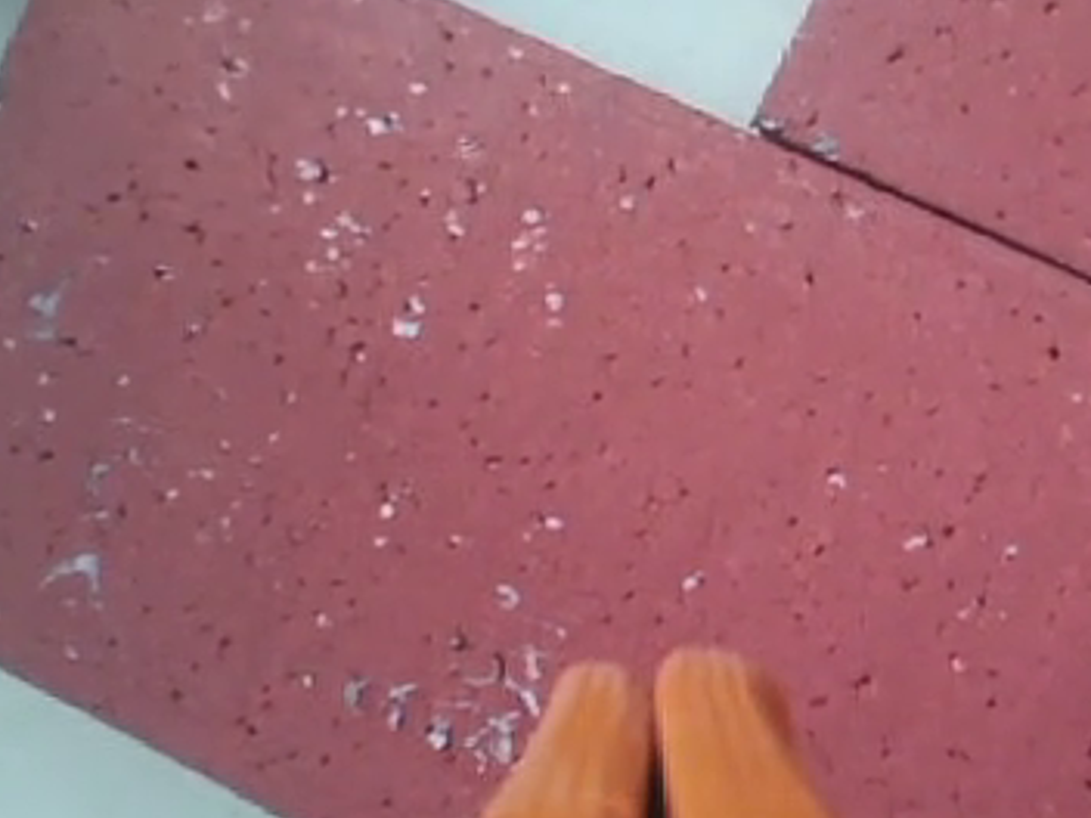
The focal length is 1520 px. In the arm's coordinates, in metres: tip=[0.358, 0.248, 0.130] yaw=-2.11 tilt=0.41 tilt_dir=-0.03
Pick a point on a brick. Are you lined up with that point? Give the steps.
Brick: pixel (357, 364)
Spot straight below the gripper: (793, 591)
Offset right in the picture ≈ -0.065 m
Offset up in the picture ≈ 0.031 m
Picture right, in the arm's axes = (cos(yaw), sin(yaw)) = (cos(-2.11), sin(-2.11)) = (-0.513, -0.858)
Picture up, in the arm's axes = (-sin(yaw), cos(yaw)) = (0.858, -0.513)
Move = offset right * picture right + offset up * picture up = -0.065 * (-0.513, -0.858) + 0.031 * (0.858, -0.513) = (0.060, 0.040) m
Goal = tip + move = (0.358, 0.248) + (0.060, 0.040) = (0.418, 0.288) m
Length of the move = sqrt(0.060^2 + 0.040^2) = 0.072 m
Lined up (within 0.02 m)? 0.072 >= 0.02, so no
